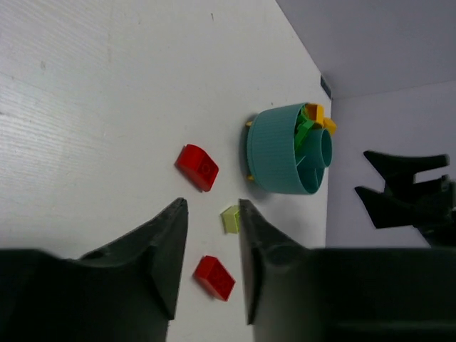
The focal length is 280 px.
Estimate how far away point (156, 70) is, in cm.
31.9
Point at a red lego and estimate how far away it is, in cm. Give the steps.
Pixel: (214, 278)
Edge pixels: (205, 288), (225, 269)
Apparent span = sqrt((225 - 205)^2 + (288 - 269)^2) = 28 px
Physical span ≈ 3.6 cm
Distance from the camera = focal length * physical span / apparent span = 280 * 3.6 / 28 = 36.0 cm
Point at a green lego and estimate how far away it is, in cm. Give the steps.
Pixel: (230, 216)
Edge pixels: (229, 207), (231, 233)
Apparent span = sqrt((231 - 229)^2 + (233 - 207)^2) = 26 px
Physical span ≈ 3.7 cm
Distance from the camera = focal length * physical span / apparent span = 280 * 3.7 / 26 = 39.8 cm
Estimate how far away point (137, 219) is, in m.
0.296
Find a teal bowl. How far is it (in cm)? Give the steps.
Pixel: (282, 171)
Edge pixels: (289, 105), (289, 193)
Apparent span = 193 - 105 = 88 px
Physical span ≈ 13.5 cm
Distance from the camera = focal length * physical span / apparent span = 280 * 13.5 / 88 = 43.0 cm
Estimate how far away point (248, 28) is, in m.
0.481
